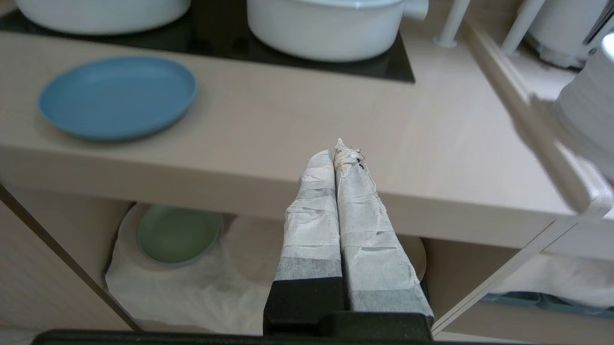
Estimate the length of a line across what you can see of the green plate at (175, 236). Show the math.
Physical span ≈ 18.8 cm
Edges: (137, 230), (213, 242)
Span in the image = √((213 − 137)² + (242 − 230)²) = 77 px
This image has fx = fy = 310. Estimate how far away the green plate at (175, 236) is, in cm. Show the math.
Depth = focal length × physical span / span in the image = 310 × 18.8 / 77 = 75.7 cm
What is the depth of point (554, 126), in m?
0.458
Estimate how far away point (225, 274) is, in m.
0.726
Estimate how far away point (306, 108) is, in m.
0.466
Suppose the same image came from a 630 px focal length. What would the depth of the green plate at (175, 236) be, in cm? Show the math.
Depth = focal length × physical span / span in the image = 630 × 18.8 / 77 = 153.8 cm
